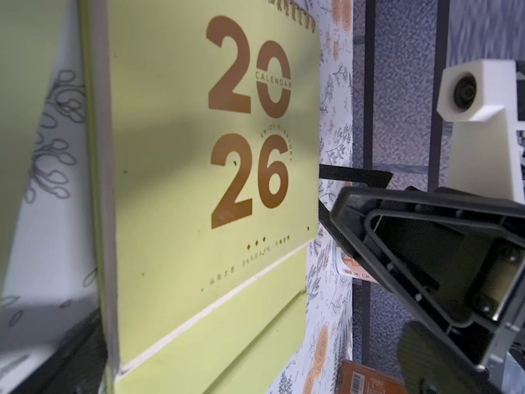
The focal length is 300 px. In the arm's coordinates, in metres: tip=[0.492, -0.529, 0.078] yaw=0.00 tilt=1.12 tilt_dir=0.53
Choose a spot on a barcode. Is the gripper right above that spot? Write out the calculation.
Barcode: at (357, 389)
Going straight down, the gripper lands at: (178, 313)
Error right in the picture ≈ 0.305 m
Error up in the picture ≈ -0.208 m
Picture right, in the arm's axes = (cos(yaw), sin(yaw)) = (cos(0.00), sin(0.00)) = (1.000, 0.000)
Picture up, in the arm's axes = (-sin(yaw), cos(yaw)) = (0.000, 1.000)
Move = error right × picture right + error up × picture up = 0.305 × (1.000, 0.000) + (-0.208) × (0.000, 1.000) = (0.305, -0.208) m
Goal = tip + move = (0.492, -0.529) + (0.305, -0.208) = (0.797, -0.737) m
Length of the move = √(0.305² + (-0.208)²) = 0.369 m
Lined up (within 0.02 m)? 0.369 ≥ 0.02, so no
